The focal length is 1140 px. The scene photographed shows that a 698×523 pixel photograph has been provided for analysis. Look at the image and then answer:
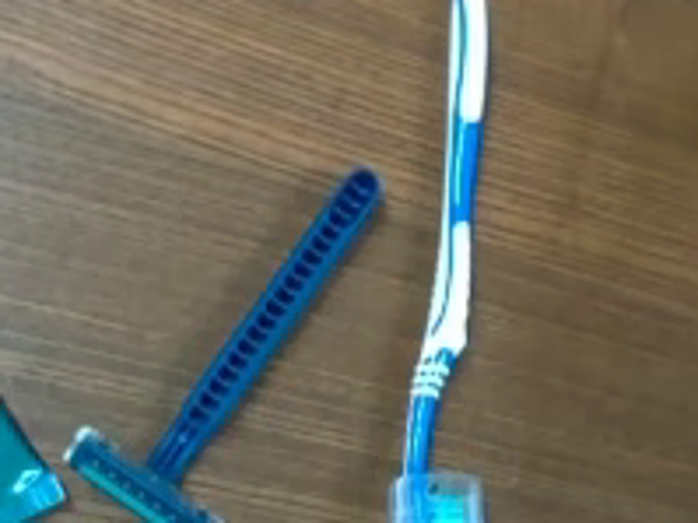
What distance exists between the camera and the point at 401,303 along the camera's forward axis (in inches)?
12.78

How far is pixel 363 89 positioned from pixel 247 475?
117mm

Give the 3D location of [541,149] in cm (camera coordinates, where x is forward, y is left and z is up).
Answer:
(34.6, -5.8, 3.3)

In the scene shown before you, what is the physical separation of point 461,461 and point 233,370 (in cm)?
6.9

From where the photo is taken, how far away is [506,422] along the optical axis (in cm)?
32.2

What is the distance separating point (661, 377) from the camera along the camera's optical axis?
1.099 ft

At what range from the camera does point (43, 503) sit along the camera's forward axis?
0.943 ft

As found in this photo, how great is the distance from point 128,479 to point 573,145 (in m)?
0.164

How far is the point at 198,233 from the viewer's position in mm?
318

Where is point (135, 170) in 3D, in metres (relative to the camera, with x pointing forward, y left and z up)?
(0.319, 0.058, 0.024)

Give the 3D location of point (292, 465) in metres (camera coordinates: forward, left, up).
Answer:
(0.307, 0.015, -0.055)

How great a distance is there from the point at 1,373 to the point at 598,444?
0.545ft

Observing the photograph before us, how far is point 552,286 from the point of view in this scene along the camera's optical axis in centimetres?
33.5

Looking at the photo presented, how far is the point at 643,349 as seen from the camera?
1.102 ft

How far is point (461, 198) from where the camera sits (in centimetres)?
32.8

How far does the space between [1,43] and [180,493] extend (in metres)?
0.131

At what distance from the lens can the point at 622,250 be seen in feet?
1.124

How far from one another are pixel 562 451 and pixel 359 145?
106 millimetres
